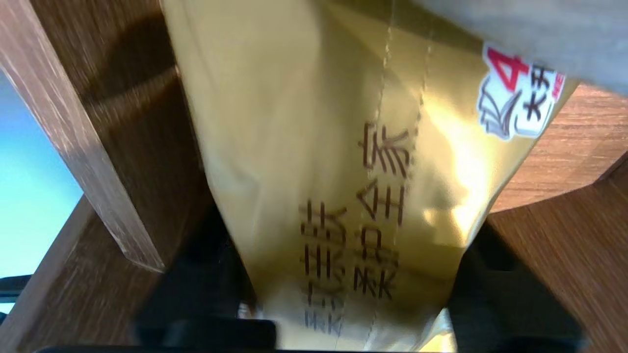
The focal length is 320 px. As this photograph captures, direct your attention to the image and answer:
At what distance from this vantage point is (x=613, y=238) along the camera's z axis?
0.181m

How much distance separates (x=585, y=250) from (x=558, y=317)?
15.6 centimetres

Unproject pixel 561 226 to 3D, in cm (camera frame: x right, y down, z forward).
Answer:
(14.9, 2.8, 19.2)

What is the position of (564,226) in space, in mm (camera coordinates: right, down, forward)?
(150, 27, 191)

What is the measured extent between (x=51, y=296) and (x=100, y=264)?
0.016m

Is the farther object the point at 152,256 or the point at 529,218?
the point at 529,218

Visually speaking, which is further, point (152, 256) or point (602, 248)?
point (602, 248)

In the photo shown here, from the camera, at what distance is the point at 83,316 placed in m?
0.102

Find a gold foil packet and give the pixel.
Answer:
[314, 122]

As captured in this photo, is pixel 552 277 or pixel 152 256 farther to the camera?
pixel 552 277

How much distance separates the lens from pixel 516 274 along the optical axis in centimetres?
7.4

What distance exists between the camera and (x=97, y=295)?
107 mm

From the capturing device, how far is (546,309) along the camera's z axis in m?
0.067

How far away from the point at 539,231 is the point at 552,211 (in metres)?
0.017

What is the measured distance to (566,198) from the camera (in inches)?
7.90

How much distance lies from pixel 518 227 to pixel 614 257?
47 millimetres

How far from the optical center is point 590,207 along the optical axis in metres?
0.193

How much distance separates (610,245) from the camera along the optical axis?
0.179 meters
